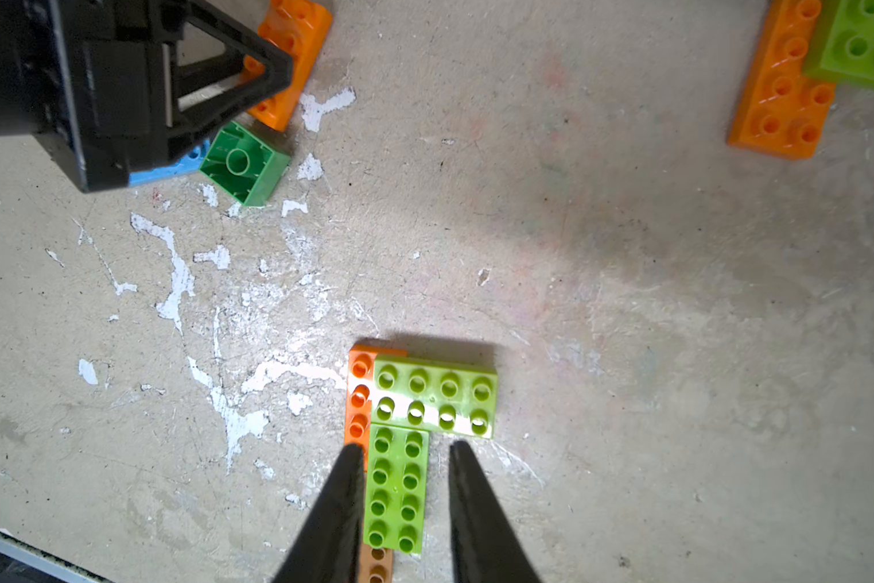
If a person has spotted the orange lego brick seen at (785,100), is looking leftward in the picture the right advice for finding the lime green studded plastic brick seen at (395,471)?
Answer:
yes
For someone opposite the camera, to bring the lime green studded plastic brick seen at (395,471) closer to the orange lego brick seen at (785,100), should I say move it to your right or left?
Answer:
left
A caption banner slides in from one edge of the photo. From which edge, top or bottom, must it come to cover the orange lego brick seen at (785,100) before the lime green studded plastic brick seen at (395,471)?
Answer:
top
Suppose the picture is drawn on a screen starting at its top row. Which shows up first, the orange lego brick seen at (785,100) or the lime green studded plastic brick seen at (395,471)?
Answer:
the orange lego brick
